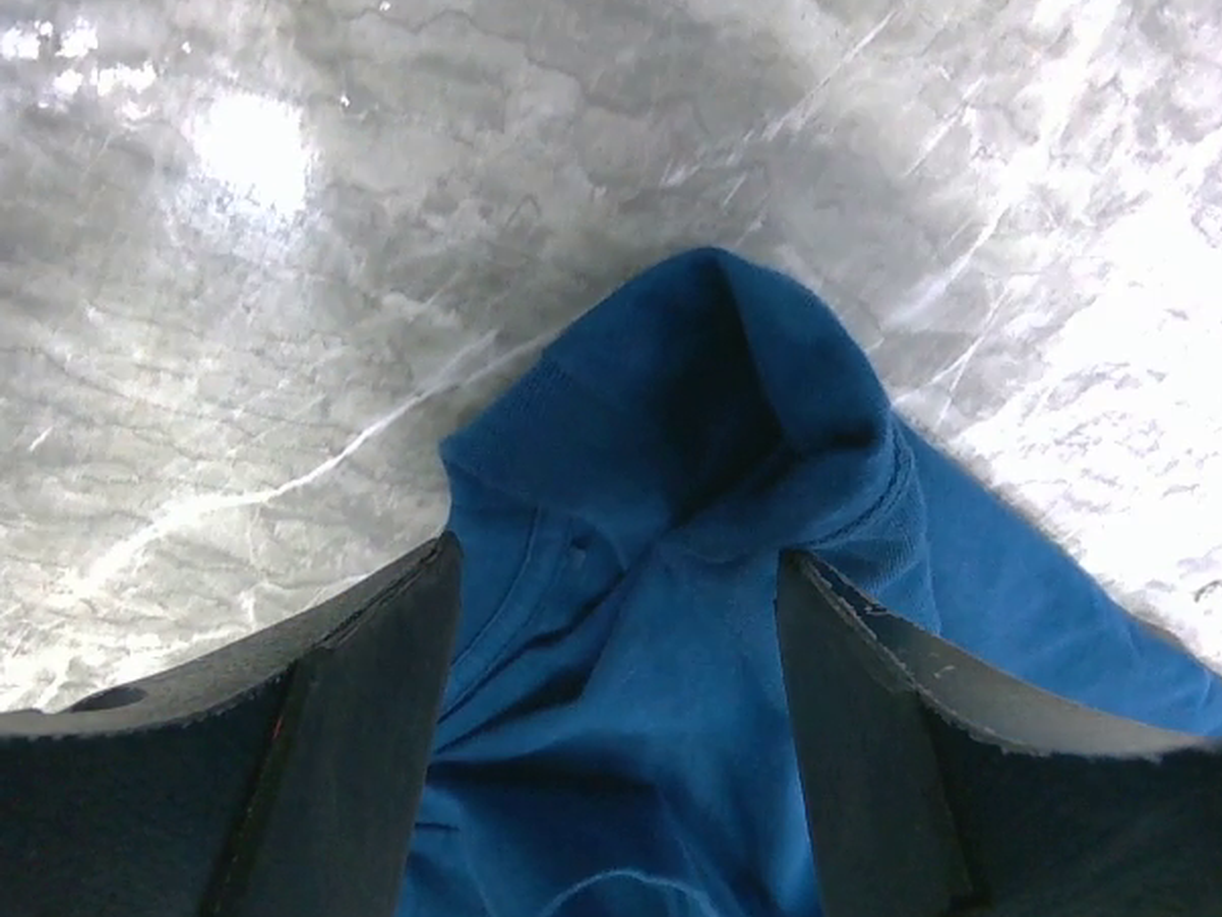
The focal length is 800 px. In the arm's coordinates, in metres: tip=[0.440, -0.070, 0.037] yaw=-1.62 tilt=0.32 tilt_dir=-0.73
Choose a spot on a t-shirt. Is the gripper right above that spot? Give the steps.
T-shirt: pixel (694, 440)
Where the gripper would land: (597, 479)
Gap right in the image ≈ 0.021 m
Gap up in the image ≈ 0.008 m
Image right, in the arm's axes = (cos(yaw), sin(yaw)) = (cos(-1.62), sin(-1.62)) = (-0.049, -0.999)
Image up, in the arm's axes = (-sin(yaw), cos(yaw)) = (0.999, -0.049)
Move = gap right · image right + gap up · image up = 0.021 · (-0.049, -0.999) + 0.008 · (0.999, -0.049) = (0.007, -0.021) m
Target = tip + move = (0.440, -0.070) + (0.007, -0.021) = (0.447, -0.091) m
Distance to move = √(0.007² + (-0.021)²) = 0.022 m
Lined up (within 0.02 m)? 0.022 ≥ 0.02, so no
